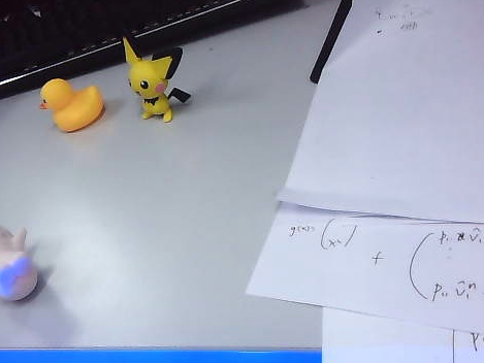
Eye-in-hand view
Could you estimate how far the yellow duck at <77, 107> is from the camera? Round it.

Approximately 42 cm.

For a 3 cm opening, is the yellow duck at <77, 107> narrow enough?

Nope

